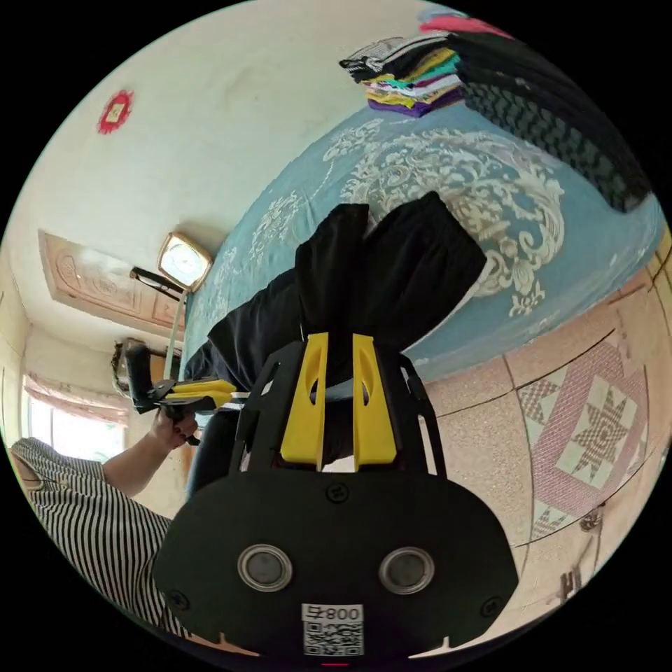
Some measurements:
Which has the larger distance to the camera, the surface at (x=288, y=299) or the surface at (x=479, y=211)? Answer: The surface at (x=288, y=299)
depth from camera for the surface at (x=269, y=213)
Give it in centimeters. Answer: ~60.3 cm
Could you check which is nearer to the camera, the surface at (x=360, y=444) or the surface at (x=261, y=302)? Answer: The surface at (x=360, y=444)
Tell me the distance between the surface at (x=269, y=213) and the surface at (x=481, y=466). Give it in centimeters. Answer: ~114.9 cm
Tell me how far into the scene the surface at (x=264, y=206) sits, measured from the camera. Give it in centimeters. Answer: ~66.6 cm
